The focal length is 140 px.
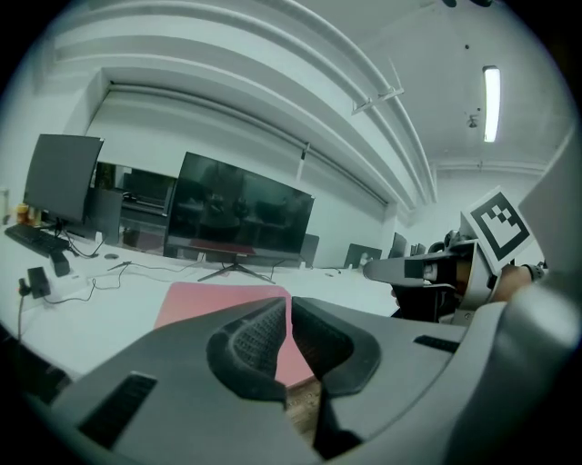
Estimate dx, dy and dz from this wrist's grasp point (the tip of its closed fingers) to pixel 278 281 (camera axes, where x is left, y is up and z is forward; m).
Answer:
(0.074, -0.204, 0.568)

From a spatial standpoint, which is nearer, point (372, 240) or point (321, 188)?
point (321, 188)

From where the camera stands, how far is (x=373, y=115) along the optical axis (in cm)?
83.2

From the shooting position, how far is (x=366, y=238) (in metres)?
1.956

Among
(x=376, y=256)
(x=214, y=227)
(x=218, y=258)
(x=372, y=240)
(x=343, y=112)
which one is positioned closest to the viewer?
(x=214, y=227)

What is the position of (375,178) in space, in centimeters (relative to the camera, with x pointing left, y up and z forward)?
(-105.0, 66.0, 153.0)

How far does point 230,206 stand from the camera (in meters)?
0.535

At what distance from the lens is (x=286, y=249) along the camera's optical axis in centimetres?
71.4

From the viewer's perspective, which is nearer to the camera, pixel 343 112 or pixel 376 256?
pixel 343 112

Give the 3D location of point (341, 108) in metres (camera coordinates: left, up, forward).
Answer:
(-0.436, 1.075, 0.940)

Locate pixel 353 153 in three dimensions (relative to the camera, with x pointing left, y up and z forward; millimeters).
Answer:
(-632, 800, 1244)

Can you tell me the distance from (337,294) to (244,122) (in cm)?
134.2

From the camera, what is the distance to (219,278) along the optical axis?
0.540 meters

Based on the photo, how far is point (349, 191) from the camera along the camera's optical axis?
1.609m

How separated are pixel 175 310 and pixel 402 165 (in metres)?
2.864

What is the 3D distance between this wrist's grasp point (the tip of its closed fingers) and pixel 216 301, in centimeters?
41.3

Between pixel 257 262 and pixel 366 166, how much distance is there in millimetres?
1521

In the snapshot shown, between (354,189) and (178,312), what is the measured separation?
1929 mm

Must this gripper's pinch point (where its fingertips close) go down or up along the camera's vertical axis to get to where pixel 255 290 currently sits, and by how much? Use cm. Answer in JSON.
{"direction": "down", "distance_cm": 18.9}

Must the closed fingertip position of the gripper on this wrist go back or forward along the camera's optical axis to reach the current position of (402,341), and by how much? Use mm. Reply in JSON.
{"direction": "back", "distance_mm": 71}

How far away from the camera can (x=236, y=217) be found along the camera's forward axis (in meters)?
0.556

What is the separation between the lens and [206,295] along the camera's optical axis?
39.6 centimetres

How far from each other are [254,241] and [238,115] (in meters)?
0.966

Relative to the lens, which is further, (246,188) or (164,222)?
(164,222)

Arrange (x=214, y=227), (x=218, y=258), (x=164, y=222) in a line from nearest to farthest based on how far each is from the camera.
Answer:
(x=214, y=227), (x=218, y=258), (x=164, y=222)

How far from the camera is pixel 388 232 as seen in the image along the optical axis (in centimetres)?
212.3

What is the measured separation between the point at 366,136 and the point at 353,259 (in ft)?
4.140
